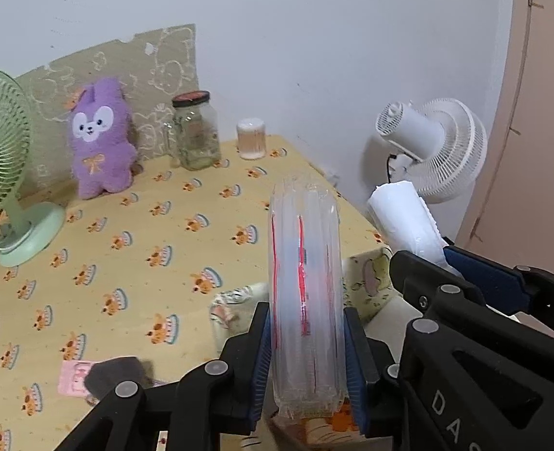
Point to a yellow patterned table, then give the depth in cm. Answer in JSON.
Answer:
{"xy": [116, 246], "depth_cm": 38.5}

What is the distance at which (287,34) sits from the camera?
556mm

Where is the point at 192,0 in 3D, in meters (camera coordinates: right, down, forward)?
(-0.176, -0.441, 0.449)

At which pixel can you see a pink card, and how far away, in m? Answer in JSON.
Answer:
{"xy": [75, 377], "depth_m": 0.218}

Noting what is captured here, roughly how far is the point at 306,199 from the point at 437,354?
0.09 metres

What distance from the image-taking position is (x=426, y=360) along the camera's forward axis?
0.185 feet

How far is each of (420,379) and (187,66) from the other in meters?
0.63

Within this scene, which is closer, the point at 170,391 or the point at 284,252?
the point at 170,391

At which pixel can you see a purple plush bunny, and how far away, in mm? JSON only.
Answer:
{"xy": [100, 144], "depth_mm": 457}

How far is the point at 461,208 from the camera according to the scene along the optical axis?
44.94 inches

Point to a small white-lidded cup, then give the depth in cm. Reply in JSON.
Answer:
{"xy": [251, 139], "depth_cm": 55.3}

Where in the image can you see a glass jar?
(196,132)

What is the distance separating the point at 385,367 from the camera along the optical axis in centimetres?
7.3

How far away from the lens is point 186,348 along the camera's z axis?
26.2 centimetres

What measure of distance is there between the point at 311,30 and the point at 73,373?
731 millimetres

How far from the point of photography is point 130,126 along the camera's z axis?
1.818 feet

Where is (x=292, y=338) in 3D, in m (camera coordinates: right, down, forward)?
(0.005, 0.040, 0.101)

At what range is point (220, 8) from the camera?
0.48 metres

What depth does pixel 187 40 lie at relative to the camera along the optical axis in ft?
1.63

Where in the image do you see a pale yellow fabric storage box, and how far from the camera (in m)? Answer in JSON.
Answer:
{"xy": [233, 309], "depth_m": 0.192}

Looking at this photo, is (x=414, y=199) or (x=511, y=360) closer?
(x=511, y=360)

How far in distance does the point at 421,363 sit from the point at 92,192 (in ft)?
1.93

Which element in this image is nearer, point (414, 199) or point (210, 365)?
point (210, 365)
